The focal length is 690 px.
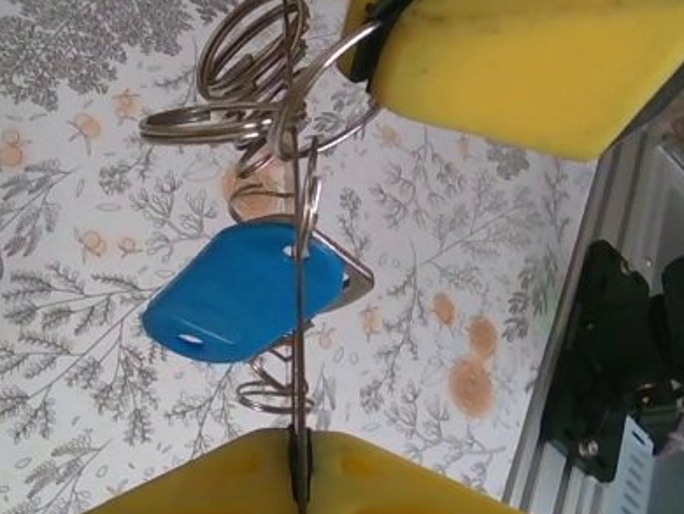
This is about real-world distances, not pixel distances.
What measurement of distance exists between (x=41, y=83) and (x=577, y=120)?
34.7 centimetres

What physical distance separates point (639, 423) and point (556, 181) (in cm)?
21.1

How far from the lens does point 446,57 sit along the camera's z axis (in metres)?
0.078

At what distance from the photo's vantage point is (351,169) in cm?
47.9

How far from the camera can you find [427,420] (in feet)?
1.477

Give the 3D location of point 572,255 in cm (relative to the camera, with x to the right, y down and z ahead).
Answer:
(19.5, -0.2, 59.8)

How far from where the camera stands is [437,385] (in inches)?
18.27

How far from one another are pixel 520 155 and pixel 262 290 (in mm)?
523

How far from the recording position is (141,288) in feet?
1.190

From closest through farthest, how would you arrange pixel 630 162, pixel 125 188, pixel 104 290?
pixel 104 290, pixel 125 188, pixel 630 162

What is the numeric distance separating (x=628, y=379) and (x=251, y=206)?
1.042ft

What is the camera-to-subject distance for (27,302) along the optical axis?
326 millimetres

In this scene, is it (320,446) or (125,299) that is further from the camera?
(125,299)

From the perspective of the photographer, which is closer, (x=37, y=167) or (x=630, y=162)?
(x=37, y=167)

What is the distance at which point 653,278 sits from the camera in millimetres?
656

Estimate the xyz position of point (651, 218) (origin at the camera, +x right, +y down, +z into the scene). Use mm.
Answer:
(301, -39, 688)

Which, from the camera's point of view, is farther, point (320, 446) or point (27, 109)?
point (27, 109)

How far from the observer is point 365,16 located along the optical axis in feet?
0.255

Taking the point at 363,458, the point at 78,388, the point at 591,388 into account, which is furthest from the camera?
the point at 591,388

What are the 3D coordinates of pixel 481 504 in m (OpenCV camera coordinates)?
(0.014, 0.025, 0.073)

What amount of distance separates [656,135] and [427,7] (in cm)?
75.4

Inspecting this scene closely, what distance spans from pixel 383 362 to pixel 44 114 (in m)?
0.252

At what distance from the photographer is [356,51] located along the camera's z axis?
8.1cm
